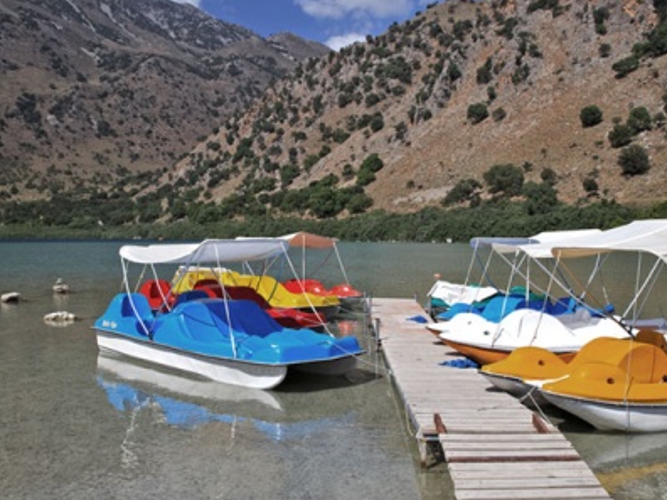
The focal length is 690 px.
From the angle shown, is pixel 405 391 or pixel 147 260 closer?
pixel 405 391

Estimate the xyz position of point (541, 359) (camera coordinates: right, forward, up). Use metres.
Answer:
(3.52, 11.65, -1.85)

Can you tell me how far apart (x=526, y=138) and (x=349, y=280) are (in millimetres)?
47404

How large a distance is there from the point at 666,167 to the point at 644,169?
1832 millimetres

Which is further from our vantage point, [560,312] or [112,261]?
[112,261]

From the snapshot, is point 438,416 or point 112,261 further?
point 112,261

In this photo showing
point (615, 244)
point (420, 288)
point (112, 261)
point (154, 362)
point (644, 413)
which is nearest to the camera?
point (644, 413)

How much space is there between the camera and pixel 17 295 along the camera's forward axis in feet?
95.2

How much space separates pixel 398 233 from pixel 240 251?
59.2 metres

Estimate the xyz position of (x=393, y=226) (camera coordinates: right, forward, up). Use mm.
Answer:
(6622, 76118, 2595)

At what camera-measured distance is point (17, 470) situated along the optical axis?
934cm

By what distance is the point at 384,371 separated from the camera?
15722 millimetres

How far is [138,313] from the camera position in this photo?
16.7m

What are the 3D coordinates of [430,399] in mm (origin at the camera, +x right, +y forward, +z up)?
(1592, 11318, -2459)

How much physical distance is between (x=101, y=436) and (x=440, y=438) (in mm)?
5317

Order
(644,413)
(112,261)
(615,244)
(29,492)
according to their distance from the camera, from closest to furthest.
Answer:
(29,492) < (644,413) < (615,244) < (112,261)

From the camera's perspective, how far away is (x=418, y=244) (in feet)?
230

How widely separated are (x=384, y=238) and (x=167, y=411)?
65271 millimetres

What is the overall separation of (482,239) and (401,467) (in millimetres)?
13327

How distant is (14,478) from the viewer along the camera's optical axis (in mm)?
9026

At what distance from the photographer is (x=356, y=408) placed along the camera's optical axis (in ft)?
41.2

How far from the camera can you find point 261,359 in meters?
13.2

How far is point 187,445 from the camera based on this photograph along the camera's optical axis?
10358mm
